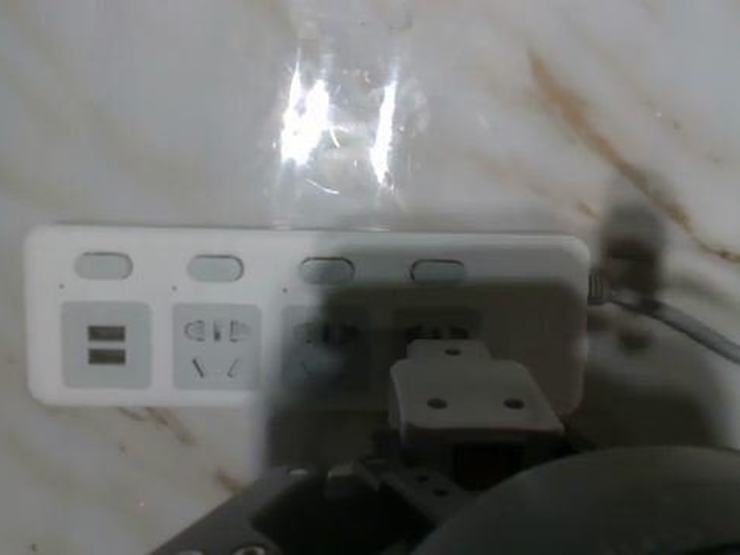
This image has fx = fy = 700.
In camera coordinates, the point at x=213, y=359 has a depth of 265 mm.
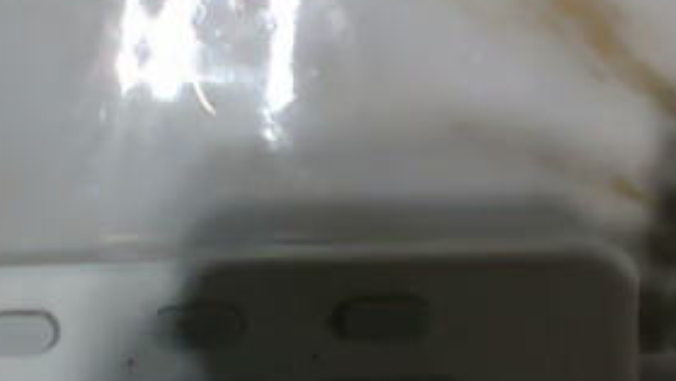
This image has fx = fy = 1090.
In camera coordinates, the point at x=272, y=103 has a depth of 273 mm.
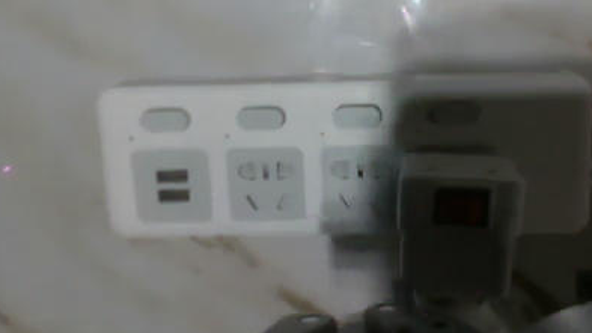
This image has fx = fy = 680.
In camera coordinates, the point at x=546, y=253 has a depth of 318 mm.
